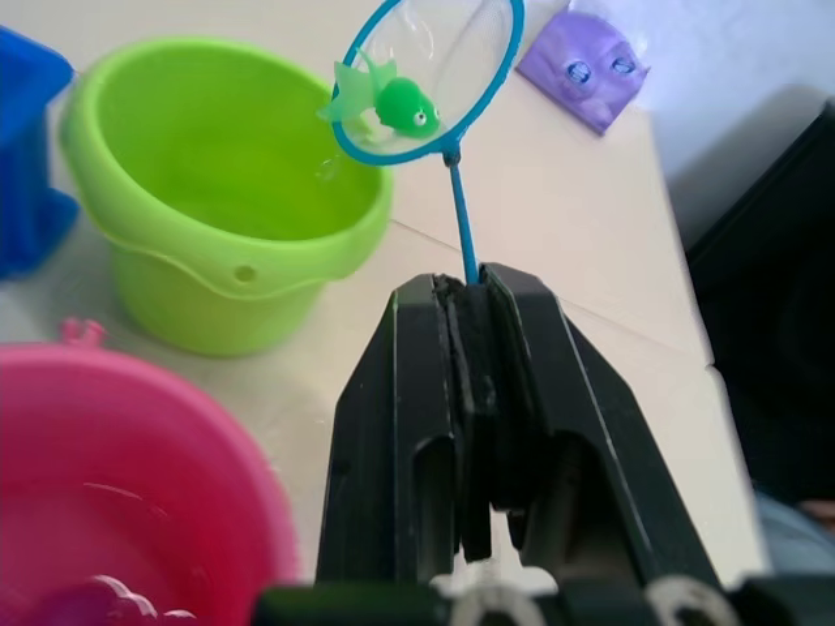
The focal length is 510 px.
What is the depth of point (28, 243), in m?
0.205
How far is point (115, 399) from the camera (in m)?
0.138
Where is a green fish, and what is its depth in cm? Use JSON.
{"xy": [393, 103], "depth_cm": 16.9}
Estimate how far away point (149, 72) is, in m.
0.186
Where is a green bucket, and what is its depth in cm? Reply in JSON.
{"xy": [223, 196], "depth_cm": 24.6}
